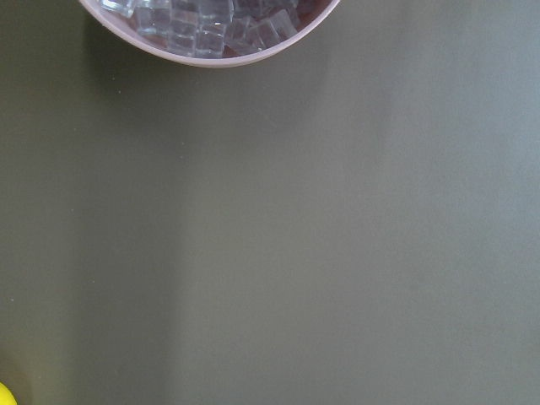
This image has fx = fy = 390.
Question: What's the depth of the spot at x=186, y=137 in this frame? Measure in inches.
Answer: ~13.1 inches.

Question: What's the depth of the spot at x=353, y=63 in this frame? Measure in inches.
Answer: ~13.2 inches.

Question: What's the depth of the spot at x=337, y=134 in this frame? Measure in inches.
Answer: ~13.4 inches.

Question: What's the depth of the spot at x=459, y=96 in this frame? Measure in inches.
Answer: ~13.5 inches.

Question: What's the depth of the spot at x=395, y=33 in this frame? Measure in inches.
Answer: ~13.2 inches.

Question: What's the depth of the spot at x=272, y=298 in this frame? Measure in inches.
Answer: ~13.8 inches.

